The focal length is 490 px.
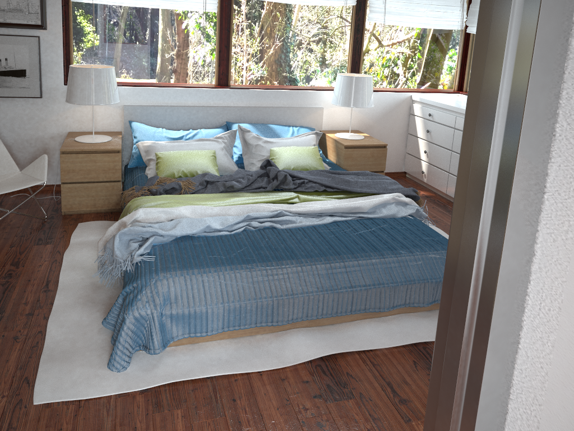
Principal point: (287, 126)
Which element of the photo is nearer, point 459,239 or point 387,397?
point 459,239

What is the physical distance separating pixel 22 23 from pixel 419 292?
3519mm

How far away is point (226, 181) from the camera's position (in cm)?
339

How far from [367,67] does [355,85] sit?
76 cm

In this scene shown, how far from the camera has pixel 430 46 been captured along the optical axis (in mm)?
5253

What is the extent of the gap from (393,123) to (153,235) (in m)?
3.19

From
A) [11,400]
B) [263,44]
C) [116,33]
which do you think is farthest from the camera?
[263,44]

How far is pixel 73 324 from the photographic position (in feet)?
7.72

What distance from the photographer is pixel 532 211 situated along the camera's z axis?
22.2 inches

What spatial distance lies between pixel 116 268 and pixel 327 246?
1.13m

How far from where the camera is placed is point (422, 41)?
5.21 meters

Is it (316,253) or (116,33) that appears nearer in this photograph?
(316,253)

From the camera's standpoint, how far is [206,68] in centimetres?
456

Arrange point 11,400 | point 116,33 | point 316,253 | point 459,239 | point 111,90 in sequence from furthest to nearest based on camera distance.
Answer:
point 116,33 → point 111,90 → point 316,253 → point 11,400 → point 459,239

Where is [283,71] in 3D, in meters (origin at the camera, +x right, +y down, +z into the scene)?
(-0.04, -0.54, 4.80)

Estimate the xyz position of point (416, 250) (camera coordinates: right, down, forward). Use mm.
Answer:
(732, 698, 2759)

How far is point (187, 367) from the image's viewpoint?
212 centimetres

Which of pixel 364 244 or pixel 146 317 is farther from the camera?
pixel 364 244

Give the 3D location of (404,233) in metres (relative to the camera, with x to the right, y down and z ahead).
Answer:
(0.72, 0.65, 2.98)

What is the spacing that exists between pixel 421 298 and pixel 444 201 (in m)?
2.09

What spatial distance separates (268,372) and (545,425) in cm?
177

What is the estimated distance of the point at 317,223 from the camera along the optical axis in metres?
3.01

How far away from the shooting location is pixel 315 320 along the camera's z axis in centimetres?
246
